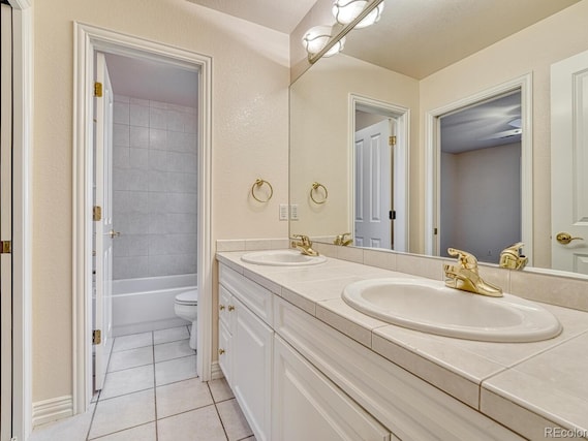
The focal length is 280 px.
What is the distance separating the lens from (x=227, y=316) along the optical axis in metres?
1.50

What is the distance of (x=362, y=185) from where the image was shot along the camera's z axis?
152 centimetres

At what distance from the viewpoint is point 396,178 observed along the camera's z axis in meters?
1.33

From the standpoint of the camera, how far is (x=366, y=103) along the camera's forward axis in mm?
1457

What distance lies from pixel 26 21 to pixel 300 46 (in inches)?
57.7

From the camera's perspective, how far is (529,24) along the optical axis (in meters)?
0.87

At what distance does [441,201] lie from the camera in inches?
43.9

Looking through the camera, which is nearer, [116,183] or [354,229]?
[354,229]

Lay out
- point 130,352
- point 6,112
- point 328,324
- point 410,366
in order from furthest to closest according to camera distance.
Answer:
point 130,352
point 6,112
point 328,324
point 410,366

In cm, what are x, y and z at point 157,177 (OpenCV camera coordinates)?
(-153, -48, 302)

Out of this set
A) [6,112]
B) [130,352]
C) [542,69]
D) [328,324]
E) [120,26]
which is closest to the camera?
[328,324]

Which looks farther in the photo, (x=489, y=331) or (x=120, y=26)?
(x=120, y=26)

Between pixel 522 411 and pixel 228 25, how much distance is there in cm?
217

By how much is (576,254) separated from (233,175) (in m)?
1.57

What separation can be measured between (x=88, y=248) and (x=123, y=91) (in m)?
2.05

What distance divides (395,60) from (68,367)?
2195 mm

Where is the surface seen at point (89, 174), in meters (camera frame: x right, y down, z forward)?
(-1.07, -0.24, 1.39)

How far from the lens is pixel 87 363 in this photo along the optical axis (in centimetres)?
140

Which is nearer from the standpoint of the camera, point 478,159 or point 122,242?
point 478,159

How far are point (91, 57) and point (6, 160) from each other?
27.2 inches

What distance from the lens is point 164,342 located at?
2214 mm

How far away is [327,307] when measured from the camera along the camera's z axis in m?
0.72

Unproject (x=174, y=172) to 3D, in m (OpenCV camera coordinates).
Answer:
(-1.38, -0.55, 3.11)
